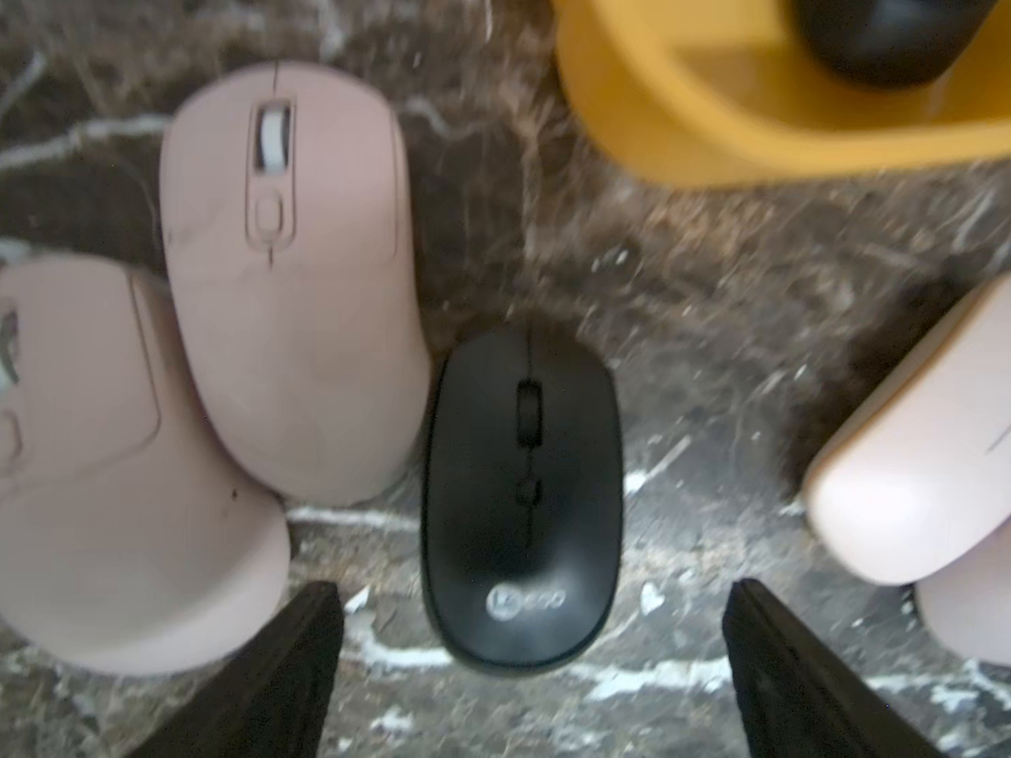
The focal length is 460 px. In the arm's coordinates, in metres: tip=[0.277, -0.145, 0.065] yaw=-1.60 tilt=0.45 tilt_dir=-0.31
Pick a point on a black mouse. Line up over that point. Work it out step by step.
Black mouse: pixel (524, 447)
Spot straight below the gripper: (516, 546)
Offset right in the image ≈ 0.003 m
Offset up in the image ≈ 0.023 m
Image right, in the arm's axes = (cos(yaw), sin(yaw)) = (cos(-1.60), sin(-1.60)) = (-0.029, -1.000)
Image up, in the arm's axes = (-sin(yaw), cos(yaw)) = (1.000, -0.029)
Move = offset right × image right + offset up × image up = 0.003 × (-0.029, -1.000) + 0.023 × (1.000, -0.029) = (0.023, -0.004) m
New position = tip + move = (0.277, -0.145) + (0.023, -0.004) = (0.300, -0.149) m
Length of the move = √(0.023² + (-0.004)²) = 0.023 m
Lined up to begin with (within 0.02 m)? 0.023 ≥ 0.02, so no
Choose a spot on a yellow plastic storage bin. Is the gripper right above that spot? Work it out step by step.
Yellow plastic storage bin: pixel (698, 90)
Spot straight below the gripper: (516, 546)
Offset right in the image ≈ 0.028 m
Offset up in the image ≈ 0.093 m
Image right, in the arm's axes = (cos(yaw), sin(yaw)) = (cos(-1.60), sin(-1.60)) = (-0.029, -1.000)
Image up, in the arm's axes = (-sin(yaw), cos(yaw)) = (1.000, -0.029)
Move = offset right × image right + offset up × image up = 0.028 × (-0.029, -1.000) + 0.093 × (1.000, -0.029) = (0.092, -0.031) m
New position = tip + move = (0.277, -0.145) + (0.092, -0.031) = (0.369, -0.176) m
Length of the move = √(0.092² + (-0.031)²) = 0.097 m
Lined up (within 0.02 m)? 0.097 ≥ 0.02, so no
